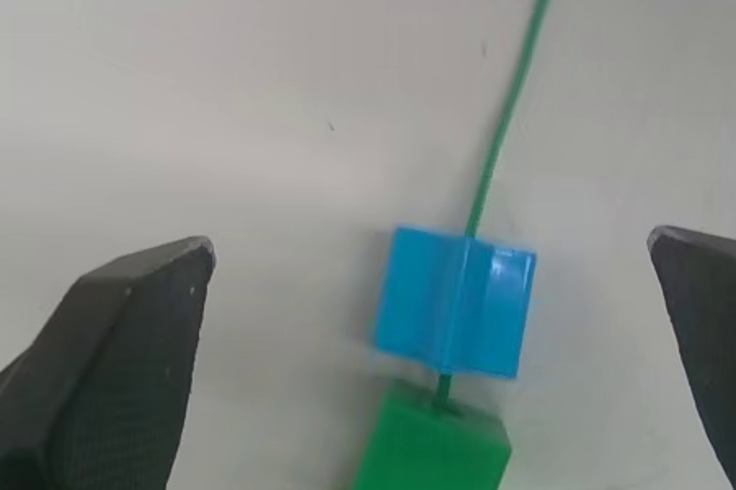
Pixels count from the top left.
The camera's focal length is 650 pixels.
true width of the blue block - 31 mm
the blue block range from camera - 135 mm
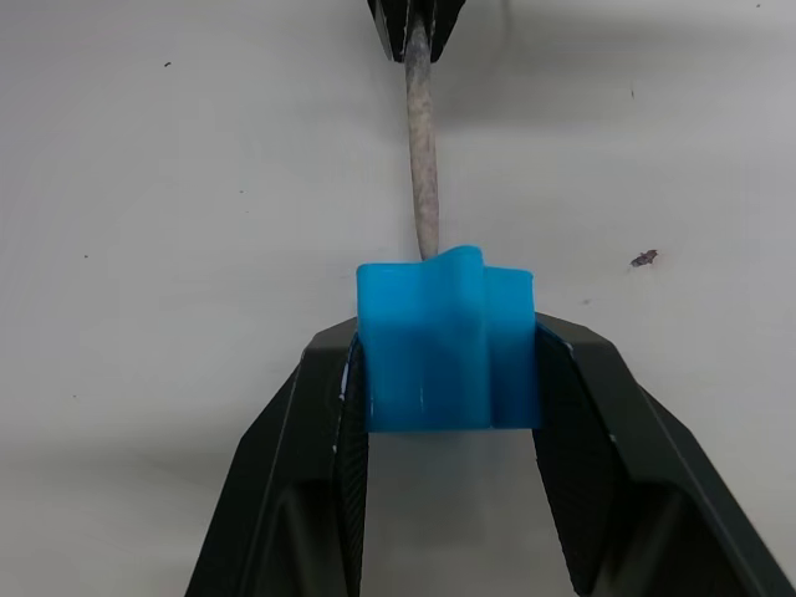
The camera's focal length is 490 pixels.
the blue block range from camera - 81 mm
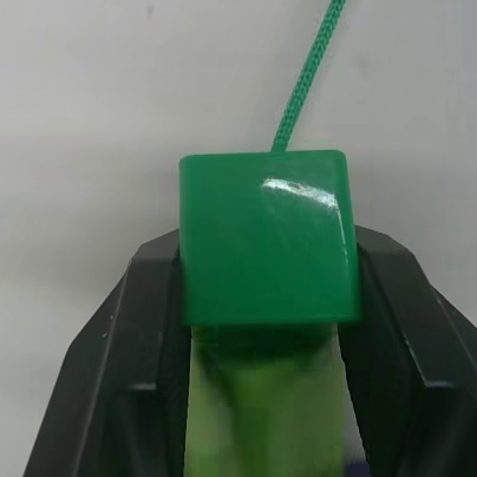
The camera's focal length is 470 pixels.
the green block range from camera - 74 mm
